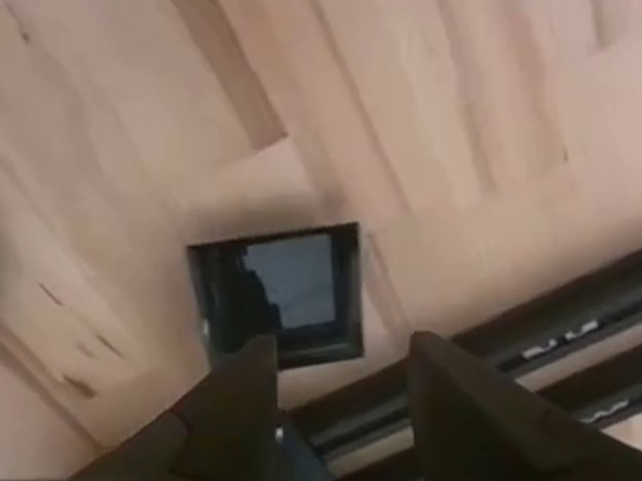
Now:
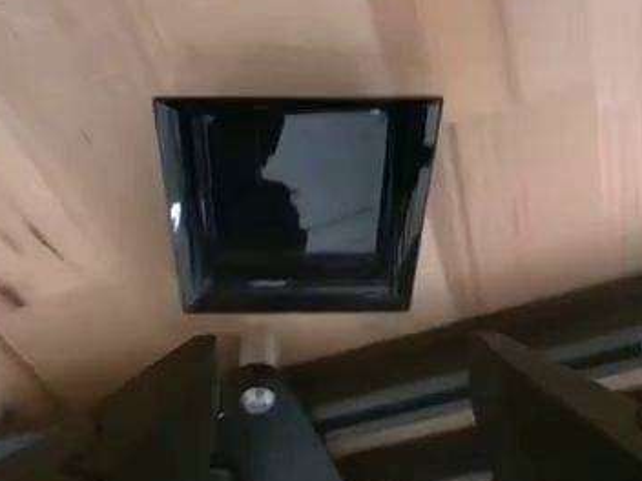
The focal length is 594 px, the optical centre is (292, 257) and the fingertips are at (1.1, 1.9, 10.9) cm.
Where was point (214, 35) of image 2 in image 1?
[215, 204]
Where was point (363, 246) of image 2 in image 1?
[327, 317]
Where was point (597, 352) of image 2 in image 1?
[497, 364]
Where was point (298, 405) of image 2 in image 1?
[301, 437]
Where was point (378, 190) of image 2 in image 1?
[330, 282]
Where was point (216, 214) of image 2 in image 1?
[228, 312]
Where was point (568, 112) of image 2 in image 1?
[439, 216]
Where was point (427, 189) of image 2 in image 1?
[361, 276]
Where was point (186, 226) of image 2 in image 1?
[211, 322]
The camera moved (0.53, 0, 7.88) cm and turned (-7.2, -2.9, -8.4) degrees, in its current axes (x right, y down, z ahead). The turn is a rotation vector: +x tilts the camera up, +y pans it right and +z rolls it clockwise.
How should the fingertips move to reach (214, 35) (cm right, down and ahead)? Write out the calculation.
Match in image 1: (215, 204)
Lens distortion: small
Without the rotation = (215, 204) rotated by (7.2, 2.9, 8.4) degrees = (258, 119)
Shift in y = 119 − 35 = 84 px
Pixels from centre = 119 − 257 = -138 px
Depth = (focal length × move down − pixels from centre × move ahead) ÷ shift = (594 × 0 − (-138) × 7.88) ÷ 84 = (0 − (-1087.44)) ÷ 84 = 1087.44 ÷ 84 = 12.9 cm
Right of the camera = (x − centre x) × depth ÷ focal length = (214 − 292) × 12.9 ÷ 594 = -1.7 cm
Down from the camera = (y − centre y) × depth ÷ focal length = (35 − 257) × 12.9 ÷ 594 = -4.8 cm
From the fingertips = (right, down, depth) − fingertips = (-1.7, -4.8, 12.9) − (1.1, 1.9, 10.9) = (-2.8, -6.7, 2.0) cm
Is that point where the fingertips would close? no
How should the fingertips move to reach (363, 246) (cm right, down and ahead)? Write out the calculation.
Match in image 1: (327, 317)
Lens distortion: small, but the point shifts too little to triangulate reliably
Depth ≈ 14.9 cm
Right of the camera = (x − centre x) × depth ÷ focal length = (363 − 292) × 14.9 ÷ 594 = 1.8 cm
Down from the camera = (y − centre y) × depth ÷ focal length = (246 − 257) × 14.9 ÷ 594 = -0.3 cm
From the fingertips = (right, down, depth) − fingertips = (1.8, -0.3, 14.9) − (1.1, 1.9, 10.9) = (0.7, -2.2, 4.0) cm
Is that point where the fingertips would close? no
